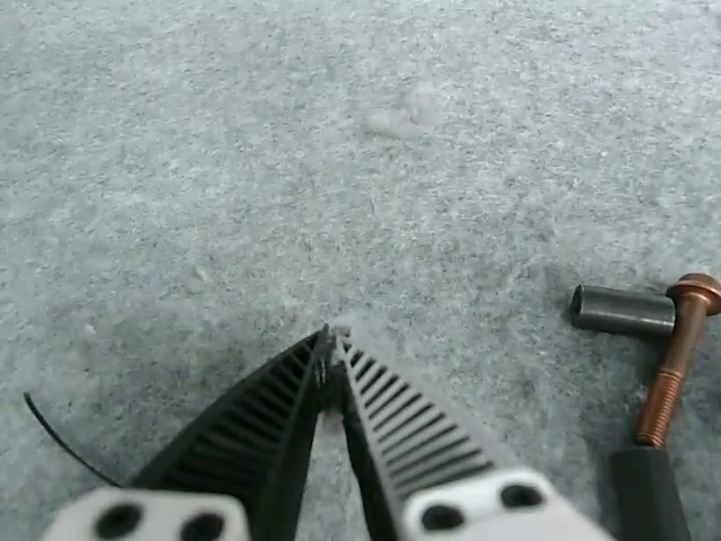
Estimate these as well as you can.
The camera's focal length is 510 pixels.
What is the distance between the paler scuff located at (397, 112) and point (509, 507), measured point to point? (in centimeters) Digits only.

26.6

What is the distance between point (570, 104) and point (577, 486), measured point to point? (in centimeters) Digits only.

21.5

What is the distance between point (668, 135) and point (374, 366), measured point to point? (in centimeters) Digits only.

24.6

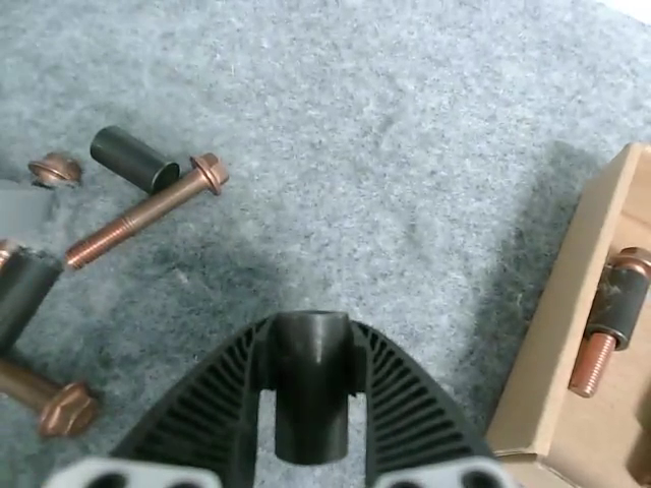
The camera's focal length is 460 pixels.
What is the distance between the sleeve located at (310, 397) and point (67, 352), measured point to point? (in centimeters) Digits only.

11.0

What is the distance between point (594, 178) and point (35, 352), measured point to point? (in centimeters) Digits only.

25.9

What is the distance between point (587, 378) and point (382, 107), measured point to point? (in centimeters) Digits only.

16.1

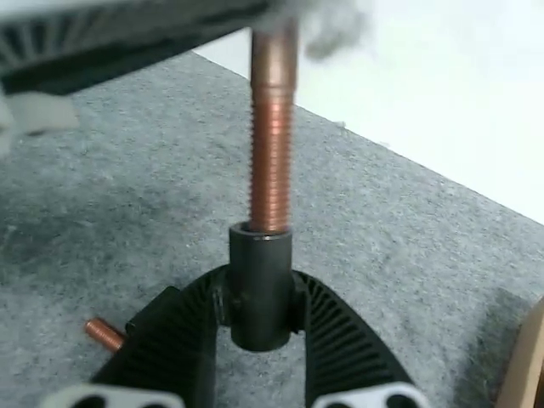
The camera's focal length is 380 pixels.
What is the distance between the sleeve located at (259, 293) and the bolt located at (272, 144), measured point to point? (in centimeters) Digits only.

4.3

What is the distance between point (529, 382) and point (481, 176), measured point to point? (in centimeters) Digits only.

27.8

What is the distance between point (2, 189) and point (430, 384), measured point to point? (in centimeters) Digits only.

32.3

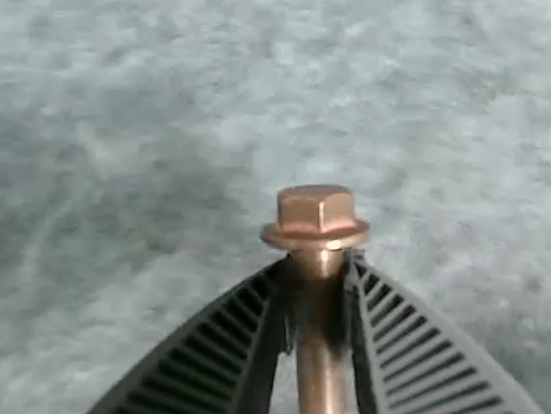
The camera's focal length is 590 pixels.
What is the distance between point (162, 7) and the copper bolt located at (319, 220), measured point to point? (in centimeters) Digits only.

9.4

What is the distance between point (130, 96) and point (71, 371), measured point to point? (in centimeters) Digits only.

7.8

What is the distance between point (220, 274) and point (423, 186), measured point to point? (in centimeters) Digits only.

6.5

